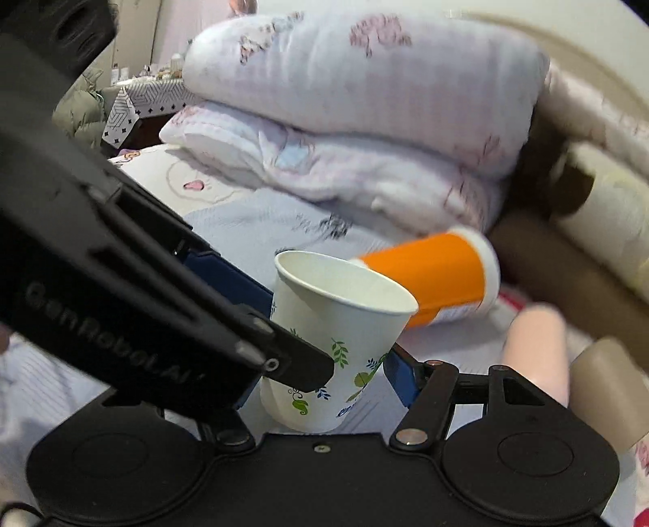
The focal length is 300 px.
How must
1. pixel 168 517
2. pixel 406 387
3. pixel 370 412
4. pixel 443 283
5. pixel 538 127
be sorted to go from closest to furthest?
pixel 168 517
pixel 406 387
pixel 370 412
pixel 443 283
pixel 538 127

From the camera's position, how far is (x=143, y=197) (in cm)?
11.7

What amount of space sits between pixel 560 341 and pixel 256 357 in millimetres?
243

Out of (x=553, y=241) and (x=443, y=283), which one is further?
(x=553, y=241)

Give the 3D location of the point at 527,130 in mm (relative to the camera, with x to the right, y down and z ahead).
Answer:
(252, -188, 276)

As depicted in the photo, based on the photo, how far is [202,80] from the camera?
0.439 metres

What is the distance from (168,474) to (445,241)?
0.867 feet

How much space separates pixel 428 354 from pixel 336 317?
0.532 ft

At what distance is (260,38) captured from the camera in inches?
14.08

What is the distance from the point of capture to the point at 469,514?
0.035m

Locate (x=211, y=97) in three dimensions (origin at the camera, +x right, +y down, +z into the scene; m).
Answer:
(-0.216, -0.351, 0.467)

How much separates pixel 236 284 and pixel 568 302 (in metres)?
0.446

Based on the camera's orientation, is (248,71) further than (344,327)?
Yes

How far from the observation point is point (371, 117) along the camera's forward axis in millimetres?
340

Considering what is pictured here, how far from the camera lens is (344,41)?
11.59 inches

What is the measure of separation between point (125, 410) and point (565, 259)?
1.582 feet

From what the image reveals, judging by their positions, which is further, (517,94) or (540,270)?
(540,270)

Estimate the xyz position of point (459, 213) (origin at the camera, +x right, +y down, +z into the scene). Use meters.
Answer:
(0.155, -0.079, 0.318)

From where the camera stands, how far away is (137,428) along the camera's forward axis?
0.053m

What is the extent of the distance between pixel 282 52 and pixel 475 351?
458mm

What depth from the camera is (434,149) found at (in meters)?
0.340

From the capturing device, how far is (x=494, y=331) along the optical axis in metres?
0.276

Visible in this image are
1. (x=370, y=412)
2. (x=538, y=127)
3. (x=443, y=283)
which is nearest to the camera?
(x=370, y=412)
